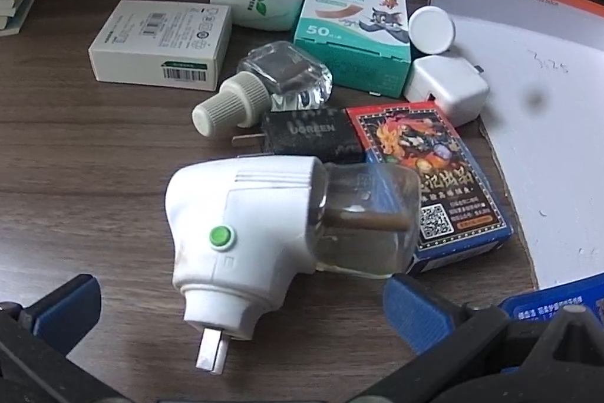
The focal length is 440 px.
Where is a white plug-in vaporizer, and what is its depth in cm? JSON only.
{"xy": [240, 230], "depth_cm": 14.4}
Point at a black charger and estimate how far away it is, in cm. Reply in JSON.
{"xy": [313, 133], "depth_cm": 20.5}
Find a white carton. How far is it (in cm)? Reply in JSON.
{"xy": [163, 50], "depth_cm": 23.5}
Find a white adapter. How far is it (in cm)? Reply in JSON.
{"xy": [446, 88], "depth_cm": 22.5}
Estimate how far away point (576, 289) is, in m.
0.149
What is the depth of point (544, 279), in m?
0.179
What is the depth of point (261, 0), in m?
0.263
